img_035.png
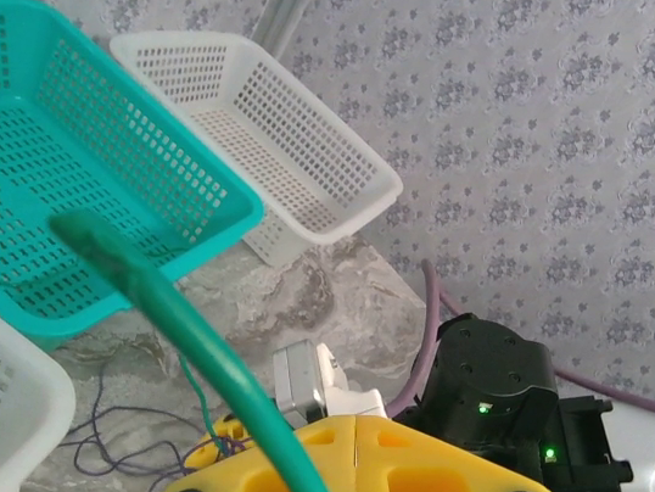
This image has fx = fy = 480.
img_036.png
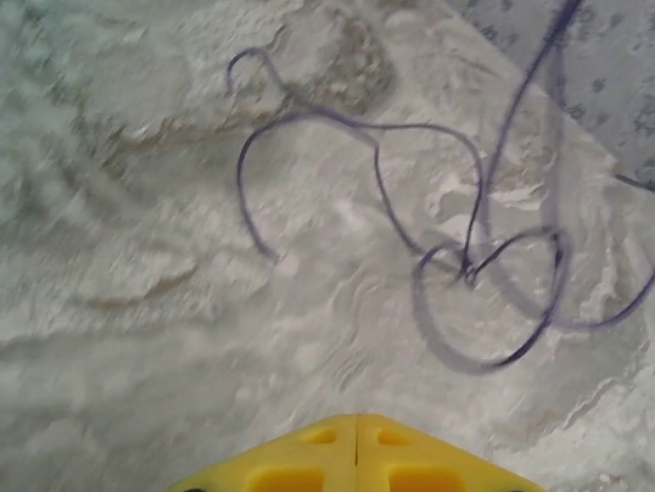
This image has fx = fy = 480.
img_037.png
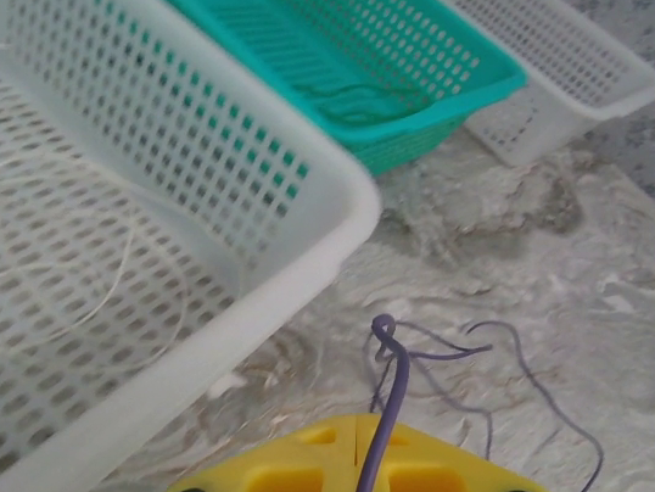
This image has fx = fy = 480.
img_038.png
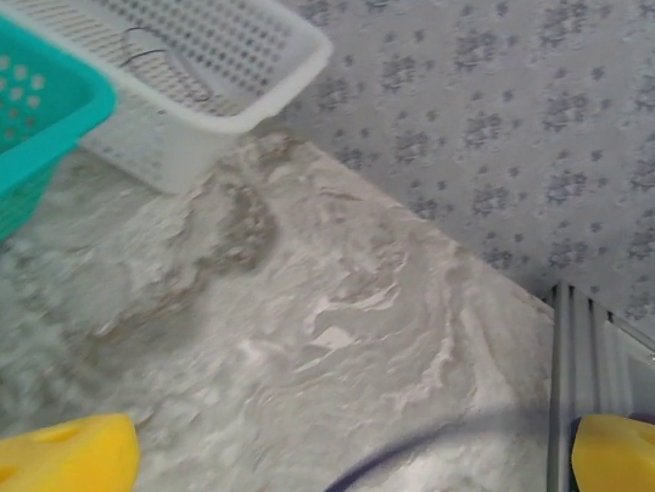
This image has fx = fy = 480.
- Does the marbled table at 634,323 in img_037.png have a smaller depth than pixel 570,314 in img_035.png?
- yes
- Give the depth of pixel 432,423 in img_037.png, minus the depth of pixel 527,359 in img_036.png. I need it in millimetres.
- 68 millimeters
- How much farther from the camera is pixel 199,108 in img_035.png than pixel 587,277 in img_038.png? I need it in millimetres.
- 152 millimeters
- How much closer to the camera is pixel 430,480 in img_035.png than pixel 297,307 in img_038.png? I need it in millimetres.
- 304 millimeters
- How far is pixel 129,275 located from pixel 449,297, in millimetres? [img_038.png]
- ~290 millimeters
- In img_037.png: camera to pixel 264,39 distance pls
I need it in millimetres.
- ~500 millimeters
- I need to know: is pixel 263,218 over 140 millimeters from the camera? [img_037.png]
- yes
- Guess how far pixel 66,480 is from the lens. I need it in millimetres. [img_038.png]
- ~74 millimeters
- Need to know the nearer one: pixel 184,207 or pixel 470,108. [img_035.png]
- pixel 184,207
